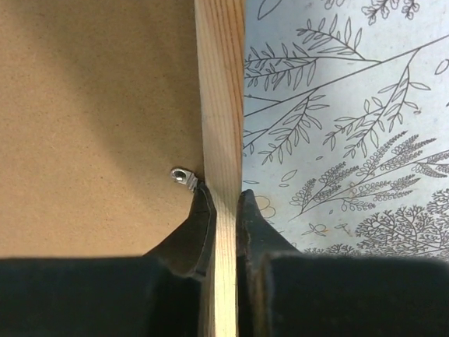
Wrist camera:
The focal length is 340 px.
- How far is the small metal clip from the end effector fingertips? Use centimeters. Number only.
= 2.3
